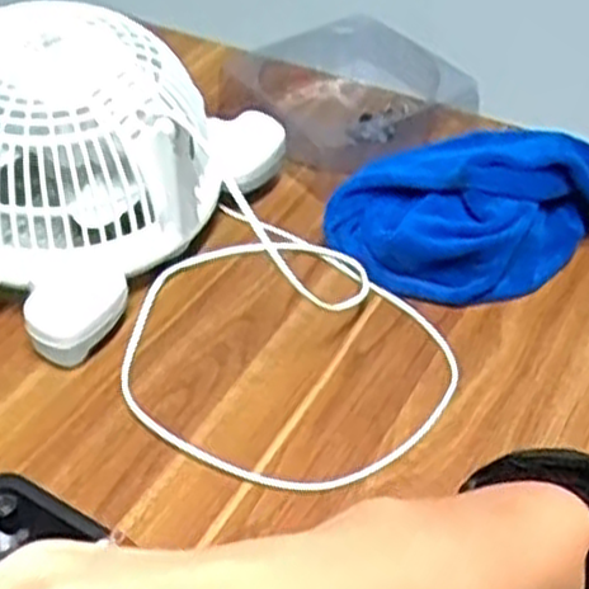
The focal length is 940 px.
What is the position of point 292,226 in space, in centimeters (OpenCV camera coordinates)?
(-0.1, -5.4, 74.5)

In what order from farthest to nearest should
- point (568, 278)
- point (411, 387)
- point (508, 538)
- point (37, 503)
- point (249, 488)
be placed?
1. point (568, 278)
2. point (411, 387)
3. point (249, 488)
4. point (37, 503)
5. point (508, 538)

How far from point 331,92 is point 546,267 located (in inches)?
12.89

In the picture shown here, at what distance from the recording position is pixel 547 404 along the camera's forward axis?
0.589m

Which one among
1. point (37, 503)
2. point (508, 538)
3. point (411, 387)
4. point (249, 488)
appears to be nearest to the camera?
point (508, 538)

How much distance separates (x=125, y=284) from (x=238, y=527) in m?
0.195

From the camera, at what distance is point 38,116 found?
1.974 ft

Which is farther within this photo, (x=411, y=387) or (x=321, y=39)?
(x=321, y=39)

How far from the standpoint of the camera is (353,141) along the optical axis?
826mm

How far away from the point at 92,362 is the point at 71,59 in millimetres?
203

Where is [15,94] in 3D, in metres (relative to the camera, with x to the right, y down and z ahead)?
(-0.177, -0.127, 0.607)

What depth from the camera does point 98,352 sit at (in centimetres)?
63.1

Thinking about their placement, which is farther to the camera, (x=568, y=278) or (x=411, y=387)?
(x=568, y=278)

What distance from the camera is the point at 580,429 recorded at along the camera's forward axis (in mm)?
584

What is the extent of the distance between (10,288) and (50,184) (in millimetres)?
81

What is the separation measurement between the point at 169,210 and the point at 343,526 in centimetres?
43.2

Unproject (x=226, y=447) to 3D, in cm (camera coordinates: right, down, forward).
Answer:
(-4.1, 9.2, 56.1)

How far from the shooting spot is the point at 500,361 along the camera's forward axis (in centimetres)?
61.5

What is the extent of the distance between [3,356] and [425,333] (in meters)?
0.282

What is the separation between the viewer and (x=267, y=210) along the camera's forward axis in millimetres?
779

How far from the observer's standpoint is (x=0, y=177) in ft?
1.975

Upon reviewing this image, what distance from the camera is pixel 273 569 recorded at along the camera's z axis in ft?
0.729

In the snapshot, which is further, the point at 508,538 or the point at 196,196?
the point at 196,196
